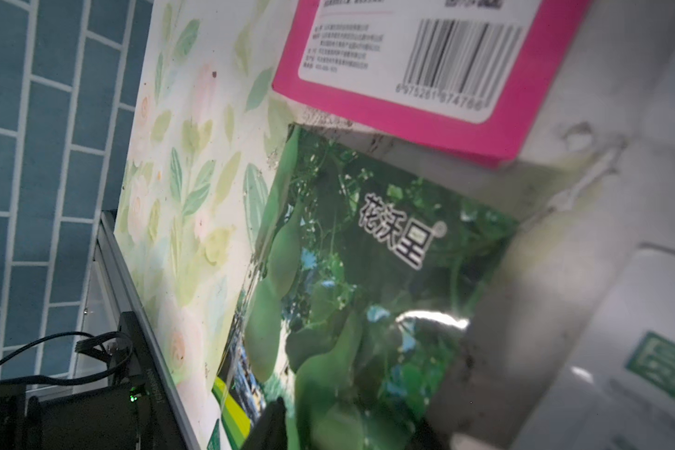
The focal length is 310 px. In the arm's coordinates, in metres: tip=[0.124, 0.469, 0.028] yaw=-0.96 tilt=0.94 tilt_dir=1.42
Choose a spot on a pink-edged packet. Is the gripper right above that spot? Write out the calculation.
Pink-edged packet: pixel (489, 142)
Going straight down, the gripper lands at: (365, 398)
Offset right in the picture ≈ 0.044 m
Offset up in the picture ≈ 0.071 m
Picture right, in the arm's axes = (cos(yaw), sin(yaw)) = (cos(-0.96), sin(-0.96)) = (0.574, -0.819)
Picture up, in the arm's axes = (-sin(yaw), cos(yaw)) = (0.819, 0.574)
Move = offset right × picture right + offset up × picture up = 0.044 × (0.574, -0.819) + 0.071 × (0.819, 0.574) = (0.083, 0.005) m
Goal = tip + move = (0.124, 0.469) + (0.083, 0.005) = (0.207, 0.474) m
Length of the move = √(0.083² + 0.005²) = 0.083 m
Lined up (within 0.02 m)? 0.083 ≥ 0.02, so no
